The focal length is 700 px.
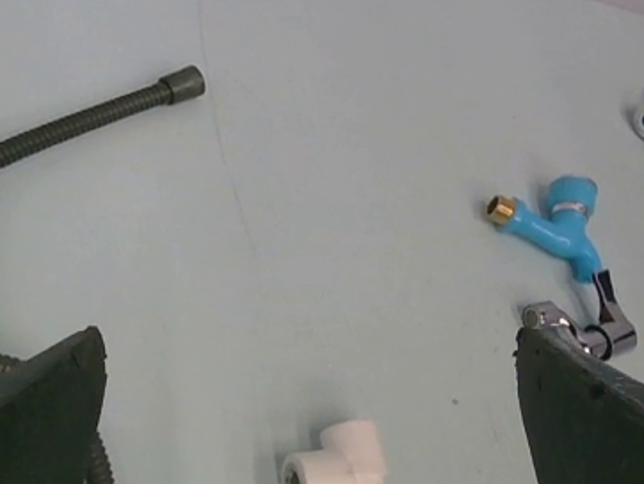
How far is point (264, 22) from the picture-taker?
554mm

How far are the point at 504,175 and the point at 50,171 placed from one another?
35.9cm

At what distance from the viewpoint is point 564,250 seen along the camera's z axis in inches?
21.74

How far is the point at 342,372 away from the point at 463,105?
0.288 metres

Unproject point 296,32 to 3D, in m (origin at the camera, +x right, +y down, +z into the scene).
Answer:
(-0.021, -0.168, 0.563)

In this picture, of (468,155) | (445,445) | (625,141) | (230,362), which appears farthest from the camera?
(625,141)

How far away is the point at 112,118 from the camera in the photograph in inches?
17.32

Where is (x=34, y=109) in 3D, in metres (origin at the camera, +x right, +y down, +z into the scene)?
(-0.178, -0.082, 0.431)

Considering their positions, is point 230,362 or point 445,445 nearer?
point 230,362

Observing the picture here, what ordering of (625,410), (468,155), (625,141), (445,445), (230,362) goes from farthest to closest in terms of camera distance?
(625,141) → (468,155) → (445,445) → (230,362) → (625,410)

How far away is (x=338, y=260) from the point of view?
1.552 feet

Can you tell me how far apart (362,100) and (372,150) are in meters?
0.048

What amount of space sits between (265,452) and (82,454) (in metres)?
0.266

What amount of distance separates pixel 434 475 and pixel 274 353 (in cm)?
12.5

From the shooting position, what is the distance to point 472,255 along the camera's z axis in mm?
526

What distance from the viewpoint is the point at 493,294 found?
51.7 cm

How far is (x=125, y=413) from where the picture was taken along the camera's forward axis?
36.6 centimetres

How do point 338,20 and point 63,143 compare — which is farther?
point 338,20

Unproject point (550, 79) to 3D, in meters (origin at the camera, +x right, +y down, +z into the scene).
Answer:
(0.223, -0.159, 0.683)

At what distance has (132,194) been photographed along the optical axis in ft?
1.414

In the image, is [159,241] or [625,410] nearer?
[625,410]

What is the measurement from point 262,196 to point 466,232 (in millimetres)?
167

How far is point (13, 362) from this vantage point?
34.0cm
